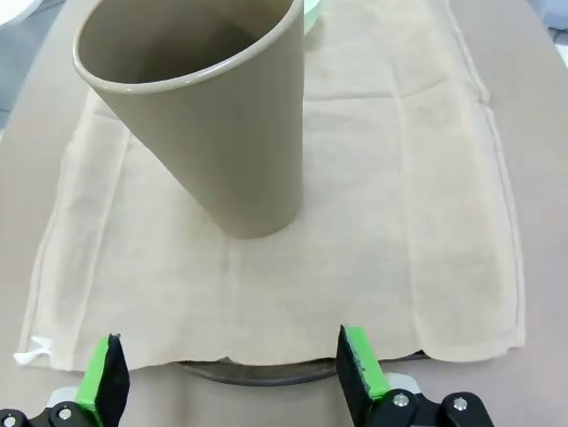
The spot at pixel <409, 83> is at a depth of 31.5 cm.
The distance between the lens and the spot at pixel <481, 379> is 21.3 cm.
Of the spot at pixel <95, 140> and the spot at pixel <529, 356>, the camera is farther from the spot at pixel <95, 140>.
